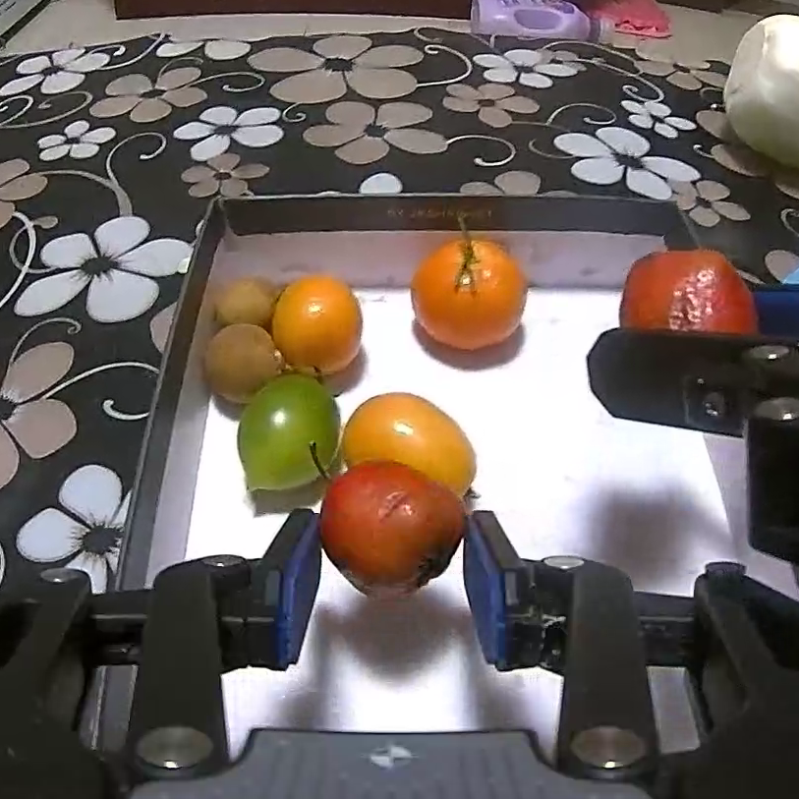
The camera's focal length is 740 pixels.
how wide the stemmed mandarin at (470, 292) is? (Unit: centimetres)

3.9

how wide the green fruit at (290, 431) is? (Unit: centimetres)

3.0

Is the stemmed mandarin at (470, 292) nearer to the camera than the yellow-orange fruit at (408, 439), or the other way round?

yellow-orange fruit

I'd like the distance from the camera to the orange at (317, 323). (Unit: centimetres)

23.2

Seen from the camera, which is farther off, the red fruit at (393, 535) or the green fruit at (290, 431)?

green fruit

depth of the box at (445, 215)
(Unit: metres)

0.262

